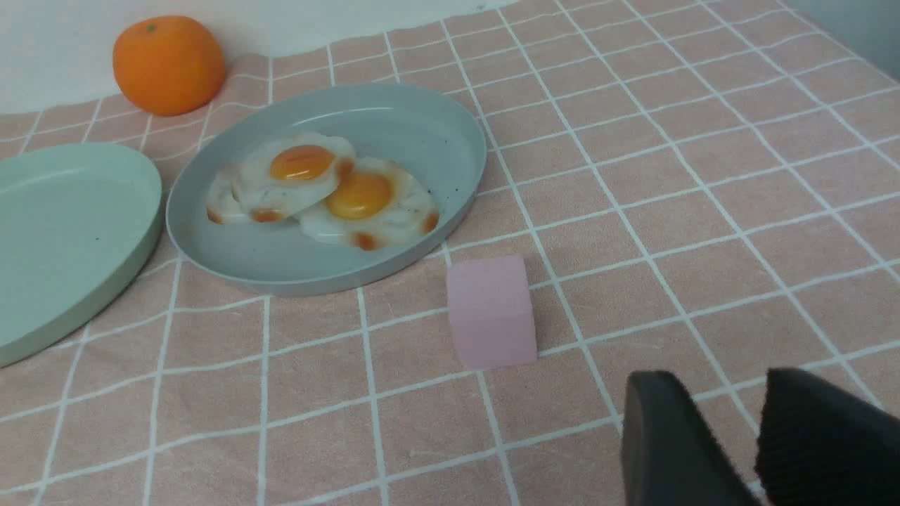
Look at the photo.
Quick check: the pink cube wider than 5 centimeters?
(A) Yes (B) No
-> B
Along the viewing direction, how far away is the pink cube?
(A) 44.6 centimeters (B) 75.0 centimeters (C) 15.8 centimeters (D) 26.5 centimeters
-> D
